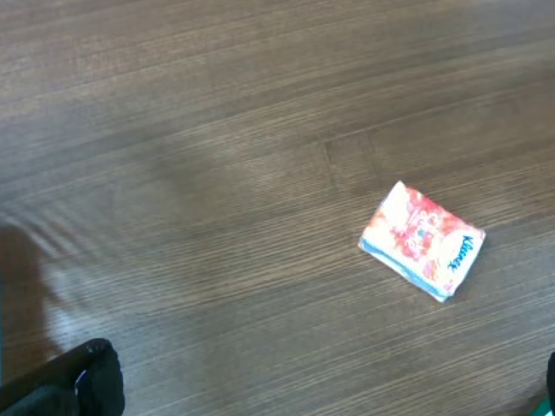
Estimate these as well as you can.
<question>As seen in the photo, which lies farther from the camera: the surface at x=47, y=60 or the small red-and-white tissue packet at x=421, y=239?</question>
<answer>surface at x=47, y=60</answer>
<question>Next: the surface at x=298, y=228 or the surface at x=79, y=388, which is closer to the camera?</question>
<answer>surface at x=79, y=388</answer>
<question>How far off is the surface at x=491, y=395 from the small red-and-white tissue packet at x=421, y=239, in metres? Leave out the unit.</question>
<answer>0.115</answer>
